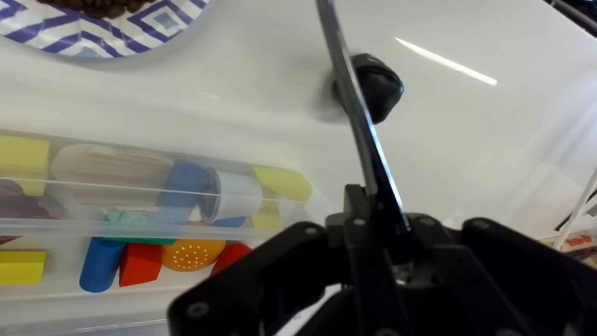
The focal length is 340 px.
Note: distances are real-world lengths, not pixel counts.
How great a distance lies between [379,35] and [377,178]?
19.6 cm

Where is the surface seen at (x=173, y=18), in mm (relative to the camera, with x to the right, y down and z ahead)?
(-75, -88, 200)

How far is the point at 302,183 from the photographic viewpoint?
348mm

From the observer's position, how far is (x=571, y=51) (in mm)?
405

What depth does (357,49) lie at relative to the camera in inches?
11.48

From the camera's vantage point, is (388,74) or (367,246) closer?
(367,246)

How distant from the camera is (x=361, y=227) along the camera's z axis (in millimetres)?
125

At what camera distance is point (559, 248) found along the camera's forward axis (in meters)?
0.811

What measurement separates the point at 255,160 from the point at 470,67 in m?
0.242

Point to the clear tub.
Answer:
(150,197)

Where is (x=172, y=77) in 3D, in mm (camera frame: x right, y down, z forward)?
(-95, -68, 252)

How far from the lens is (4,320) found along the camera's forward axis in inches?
13.55

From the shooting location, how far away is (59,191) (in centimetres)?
26.4

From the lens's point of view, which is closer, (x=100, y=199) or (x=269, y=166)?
(x=100, y=199)

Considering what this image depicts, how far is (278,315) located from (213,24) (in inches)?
8.01

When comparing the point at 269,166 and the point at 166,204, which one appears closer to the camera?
the point at 166,204

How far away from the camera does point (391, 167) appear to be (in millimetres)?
420

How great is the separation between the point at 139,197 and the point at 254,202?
0.327 ft
